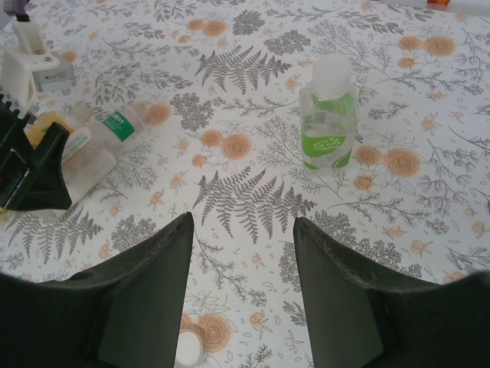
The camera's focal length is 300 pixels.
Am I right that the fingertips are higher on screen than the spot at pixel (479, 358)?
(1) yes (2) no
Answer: (1)
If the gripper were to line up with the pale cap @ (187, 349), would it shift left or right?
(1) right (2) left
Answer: (2)
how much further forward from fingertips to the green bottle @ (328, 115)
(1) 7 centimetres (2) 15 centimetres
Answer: (2)
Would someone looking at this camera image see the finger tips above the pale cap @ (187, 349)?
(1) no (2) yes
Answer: (2)
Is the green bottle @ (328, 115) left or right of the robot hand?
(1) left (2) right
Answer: (2)
